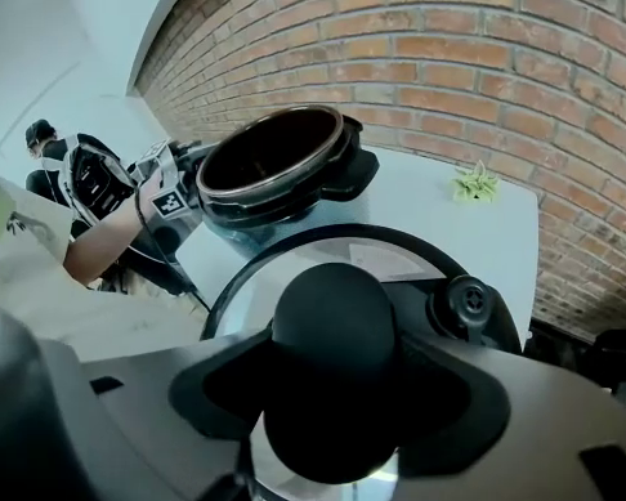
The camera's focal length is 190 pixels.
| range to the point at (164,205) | 29.0 centimetres |
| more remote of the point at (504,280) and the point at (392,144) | The point at (392,144) |
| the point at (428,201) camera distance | 36.5 centimetres |
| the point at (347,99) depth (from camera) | 44.4 centimetres |
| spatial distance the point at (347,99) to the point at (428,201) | 35.9 centimetres |
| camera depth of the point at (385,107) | 39.7 centimetres |
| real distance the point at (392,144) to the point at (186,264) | 66.8 centimetres |
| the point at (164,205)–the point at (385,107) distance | 53.1 centimetres |
